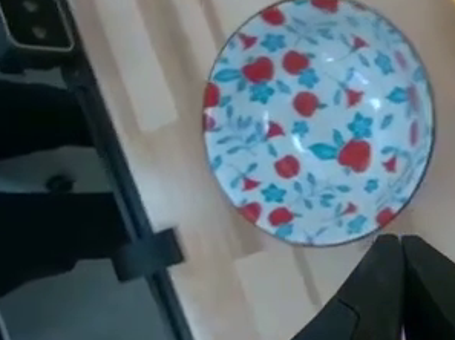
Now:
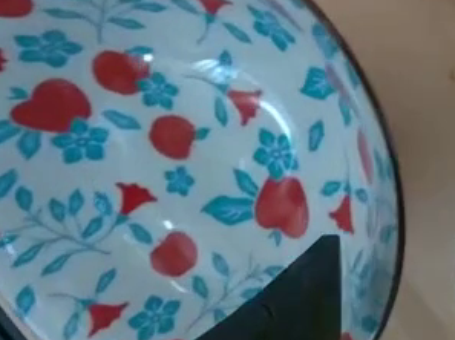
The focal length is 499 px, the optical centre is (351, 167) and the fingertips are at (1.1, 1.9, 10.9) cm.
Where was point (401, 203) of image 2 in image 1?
[428, 163]
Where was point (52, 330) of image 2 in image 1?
[226, 180]
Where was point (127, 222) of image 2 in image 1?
[267, 142]
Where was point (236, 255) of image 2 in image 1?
[321, 175]
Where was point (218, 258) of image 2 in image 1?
[310, 175]
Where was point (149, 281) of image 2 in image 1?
[272, 175]
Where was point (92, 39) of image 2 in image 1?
[292, 43]
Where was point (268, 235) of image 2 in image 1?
[342, 169]
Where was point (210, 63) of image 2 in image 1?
[342, 71]
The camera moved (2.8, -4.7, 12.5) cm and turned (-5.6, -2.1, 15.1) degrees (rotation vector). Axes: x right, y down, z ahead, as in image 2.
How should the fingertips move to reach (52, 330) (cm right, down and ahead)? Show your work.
In image 1: (226, 180)
Lens distortion: small
Corrected for the turn = (226, 180) rotated by (5.6, 2.1, -15.1) degrees = (246, 161)
Disparity in x = 246 - 52 = 194 px
Pixels from centre = 246 - 351 = -105 px
Depth = (focal length * move right - pixels from centre * move ahead) / disparity = (499 * 2.8 - (-105) * 12.5) / 194 = (1397.2 - (-1312.5)) / 194 = 2709.7 / 194 = 14.0 cm
Right of the camera = (x - centre x) * depth / focal length = (52 - 351) * 14.0 / 499 = -8.4 cm
Down from the camera = (y - centre y) * depth / focal length = (330 - 167) * 14.0 / 499 = 4.6 cm
From the fingertips = (right, down, depth) - fingertips = (-8.4, 4.6, 14.0) - (1.1, 1.9, 10.9) = (-9.5, 2.7, 3.1) cm
Between the fingers? no
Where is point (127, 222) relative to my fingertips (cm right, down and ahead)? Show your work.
In image 1: (267, 142)
Lens distortion: small
Corrected for the turn = (267, 142) rotated by (5.6, 2.1, -15.1) degrees = (275, 114)
Disparity in x = 275 - 127 = 148 px
Pixels from centre = 275 - 351 = -76 px
Depth = (focal length * move right - pixels from centre * move ahead) / disparity = (499 * 2.8 - (-76) * 12.5) / 148 = (1397.2 - (-950)) / 148 = 2347.2 / 148 = 15.9 cm
Right of the camera = (x - centre x) * depth / focal length = (127 - 351) * 15.9 / 499 = -7.1 cm
Down from the camera = (y - centre y) * depth / focal length = (222 - 167) * 15.9 / 499 = 1.8 cm
From the fingertips = (right, down, depth) - fingertips = (-7.1, 1.8, 15.9) - (1.1, 1.9, 10.9) = (-8.2, -0.1, 5.0) cm
Between the fingers? no
